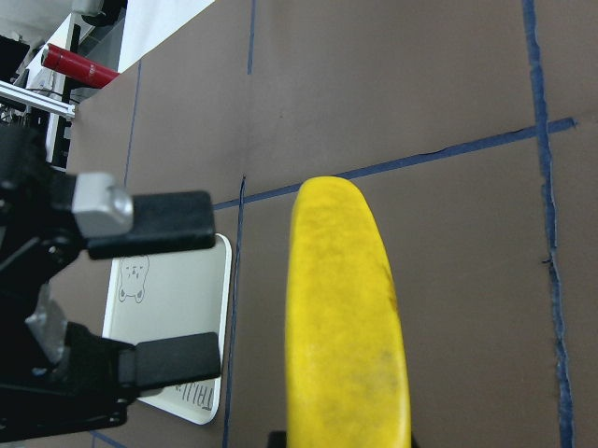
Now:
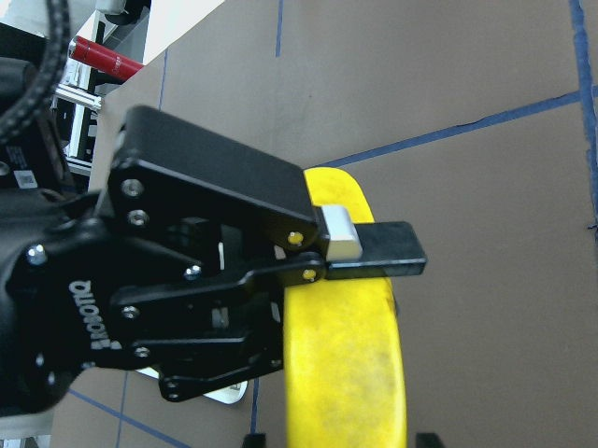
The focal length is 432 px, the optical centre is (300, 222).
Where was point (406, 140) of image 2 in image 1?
[373, 166]
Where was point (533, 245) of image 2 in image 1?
[492, 276]
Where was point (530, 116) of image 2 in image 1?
[489, 148]
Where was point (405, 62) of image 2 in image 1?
[372, 87]
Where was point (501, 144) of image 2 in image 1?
[462, 174]
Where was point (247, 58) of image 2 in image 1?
[219, 74]
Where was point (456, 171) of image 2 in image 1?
[420, 199]
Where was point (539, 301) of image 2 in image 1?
[497, 331]
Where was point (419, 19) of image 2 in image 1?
[385, 45]
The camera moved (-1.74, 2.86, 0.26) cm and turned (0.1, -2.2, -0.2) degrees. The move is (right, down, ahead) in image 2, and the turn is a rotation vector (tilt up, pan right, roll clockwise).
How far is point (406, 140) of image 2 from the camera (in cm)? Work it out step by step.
Match in image 1: (373, 166)
Lens distortion: small
With the camera's turn undone = (373, 166) rotated by (-0.1, 2.2, 0.2) degrees = (390, 167)
Disparity in y = 167 − 140 = 27 px
Pixels from centre = 167 − 222 = -55 px
Depth = (focal length × move down − pixels from centre × move ahead) ÷ disparity = (432 × 2.86 − (-55) × 0.26) ÷ 27 = (1235.52 − (-14.3)) ÷ 27 = 1249.82 ÷ 27 = 46.3 cm
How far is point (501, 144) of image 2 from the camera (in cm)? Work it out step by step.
Match in image 1: (462, 174)
Lens distortion: small
With the camera's turn undone = (462, 174) rotated by (-0.1, 2.2, 0.2) degrees = (481, 175)
Disparity in y = 175 − 144 = 31 px
Pixels from centre = 175 − 222 = -47 px
Depth = (focal length × move down − pixels from centre × move ahead) ÷ disparity = (432 × 2.86 − (-47) × 0.26) ÷ 31 = (1235.52 − (-12.22)) ÷ 31 = 1247.74 ÷ 31 = 40.2 cm
